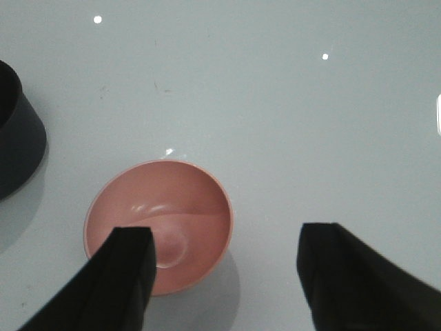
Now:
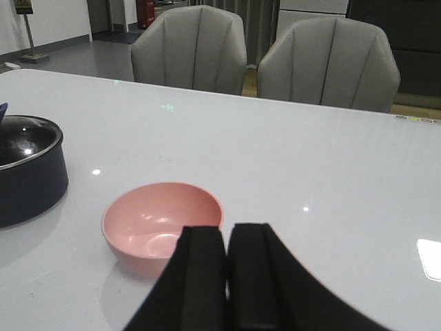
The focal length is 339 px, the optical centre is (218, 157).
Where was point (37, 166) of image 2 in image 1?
out of view
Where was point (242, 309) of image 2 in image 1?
on the gripper
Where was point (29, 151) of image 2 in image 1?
out of view
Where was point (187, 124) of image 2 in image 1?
[187, 23]
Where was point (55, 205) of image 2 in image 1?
[35, 171]
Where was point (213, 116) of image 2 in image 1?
[220, 5]
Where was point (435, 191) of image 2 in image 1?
out of view
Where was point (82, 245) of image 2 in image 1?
[73, 233]
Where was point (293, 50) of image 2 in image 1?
out of view
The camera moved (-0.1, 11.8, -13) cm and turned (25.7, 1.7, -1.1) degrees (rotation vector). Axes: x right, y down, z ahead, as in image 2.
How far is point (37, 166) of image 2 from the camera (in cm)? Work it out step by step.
In image 1: out of view, so can't triangulate
Depth ≈ 43.0 cm
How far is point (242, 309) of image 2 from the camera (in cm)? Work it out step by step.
In image 1: it moves with the camera, so can't triangulate
Depth ≈ 8.1 cm
